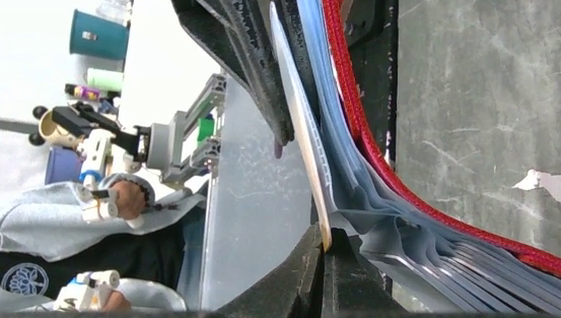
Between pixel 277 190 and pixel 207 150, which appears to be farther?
pixel 207 150

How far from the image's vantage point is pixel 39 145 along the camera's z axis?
8.539ft

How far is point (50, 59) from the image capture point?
8.917 feet

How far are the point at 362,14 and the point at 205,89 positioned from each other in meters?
0.553

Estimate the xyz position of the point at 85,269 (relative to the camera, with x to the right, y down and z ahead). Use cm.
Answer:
(-41.5, 24.1, 100.5)

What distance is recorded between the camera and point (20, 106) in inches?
102.97

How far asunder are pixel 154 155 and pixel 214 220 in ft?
1.176

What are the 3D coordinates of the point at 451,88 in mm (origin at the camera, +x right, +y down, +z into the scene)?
(107, -44, 265)

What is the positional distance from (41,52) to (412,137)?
112.66 inches

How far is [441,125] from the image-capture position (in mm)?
268

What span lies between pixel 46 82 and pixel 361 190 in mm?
2899

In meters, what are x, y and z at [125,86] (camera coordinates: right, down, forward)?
(-0.828, -0.387, 2.553)

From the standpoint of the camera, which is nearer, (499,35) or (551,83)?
(551,83)

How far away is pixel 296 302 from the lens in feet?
0.265

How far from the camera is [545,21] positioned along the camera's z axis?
20.8 cm

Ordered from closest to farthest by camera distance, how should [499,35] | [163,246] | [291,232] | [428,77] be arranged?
1. [499,35]
2. [428,77]
3. [291,232]
4. [163,246]

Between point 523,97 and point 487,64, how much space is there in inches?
1.41

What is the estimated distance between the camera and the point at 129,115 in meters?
2.512

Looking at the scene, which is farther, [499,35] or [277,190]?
[277,190]

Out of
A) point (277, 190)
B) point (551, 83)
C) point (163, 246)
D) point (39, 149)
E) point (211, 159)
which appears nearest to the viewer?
point (551, 83)

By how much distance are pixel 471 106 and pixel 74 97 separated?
2725 mm

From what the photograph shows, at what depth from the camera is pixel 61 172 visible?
2.375 m

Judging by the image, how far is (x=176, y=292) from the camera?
3.492 feet
